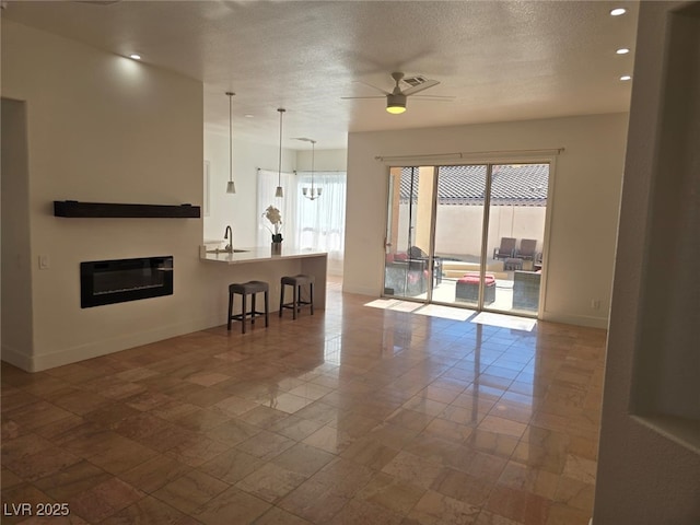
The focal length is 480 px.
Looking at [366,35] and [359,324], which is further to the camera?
[359,324]

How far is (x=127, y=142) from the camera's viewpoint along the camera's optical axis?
459 cm

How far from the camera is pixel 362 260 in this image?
8.30m

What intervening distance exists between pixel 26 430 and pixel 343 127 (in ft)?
19.7

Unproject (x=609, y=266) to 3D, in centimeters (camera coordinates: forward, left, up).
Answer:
(625, -342, -5)

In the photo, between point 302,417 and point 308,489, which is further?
point 302,417

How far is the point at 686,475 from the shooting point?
175 cm

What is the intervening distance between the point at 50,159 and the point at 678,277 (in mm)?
4500

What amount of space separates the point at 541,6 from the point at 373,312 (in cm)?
466

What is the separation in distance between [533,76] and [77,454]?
15.8 ft

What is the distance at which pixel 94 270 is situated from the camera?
444 cm

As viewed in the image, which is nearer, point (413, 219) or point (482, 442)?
point (482, 442)

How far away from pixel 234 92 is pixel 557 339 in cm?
488

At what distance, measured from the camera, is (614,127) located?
609 centimetres

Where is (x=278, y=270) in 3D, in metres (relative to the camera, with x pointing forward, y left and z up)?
(6.71, 1.01, -0.12)

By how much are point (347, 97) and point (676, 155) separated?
4.25m

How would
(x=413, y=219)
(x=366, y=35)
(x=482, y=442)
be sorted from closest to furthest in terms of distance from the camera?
(x=482, y=442) < (x=366, y=35) < (x=413, y=219)

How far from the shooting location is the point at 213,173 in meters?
9.18

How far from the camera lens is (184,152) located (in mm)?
5164

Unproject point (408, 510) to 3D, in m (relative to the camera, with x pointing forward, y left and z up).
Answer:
(2.35, -0.29, -1.22)

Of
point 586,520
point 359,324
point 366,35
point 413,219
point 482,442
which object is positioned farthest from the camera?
point 413,219

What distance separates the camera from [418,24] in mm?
3477

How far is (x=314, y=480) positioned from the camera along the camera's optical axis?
2.57 meters
